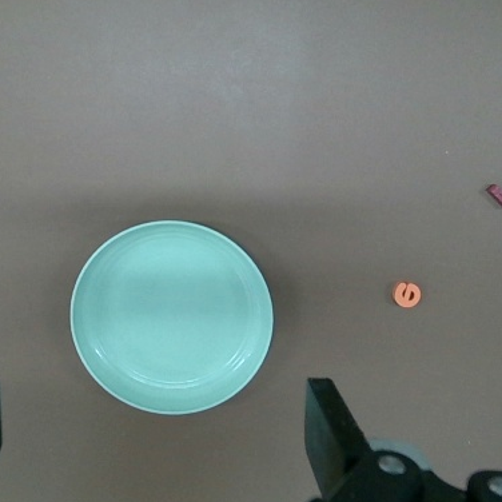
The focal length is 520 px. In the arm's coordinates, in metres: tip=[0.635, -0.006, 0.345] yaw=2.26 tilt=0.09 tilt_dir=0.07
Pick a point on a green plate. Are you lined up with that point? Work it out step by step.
Green plate: at (170, 305)
Spot straight below the gripper: (194, 200)
Error right in the image ≈ -0.026 m
Error up in the image ≈ -0.106 m
Image right, in the arm's axes = (cos(yaw), sin(yaw)) = (cos(2.26), sin(2.26)) = (-0.636, 0.772)
Image up, in the arm's axes = (-sin(yaw), cos(yaw)) = (-0.772, -0.636)
Move = error right × image right + error up × image up = -0.026 × (-0.636, 0.772) + (-0.106) × (-0.772, -0.636) = (0.098, 0.047) m
Goal = tip + move = (0.635, -0.006) + (0.098, 0.047) = (0.733, 0.041) m
Distance to move = √(0.098² + 0.047²) = 0.109 m
Lined up (within 0.02 m)? 0.109 ≥ 0.02, so no
